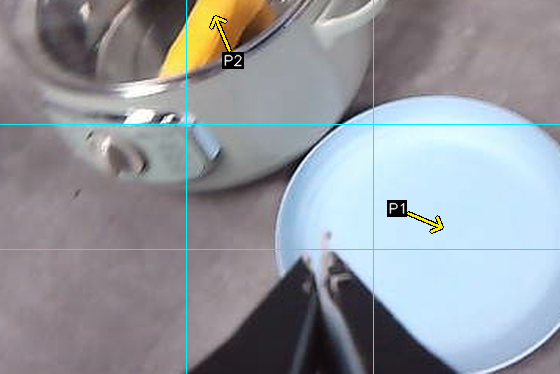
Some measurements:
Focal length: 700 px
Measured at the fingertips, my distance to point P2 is 377 millimetres.
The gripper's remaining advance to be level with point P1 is 294 millimetres.
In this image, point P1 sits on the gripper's right.
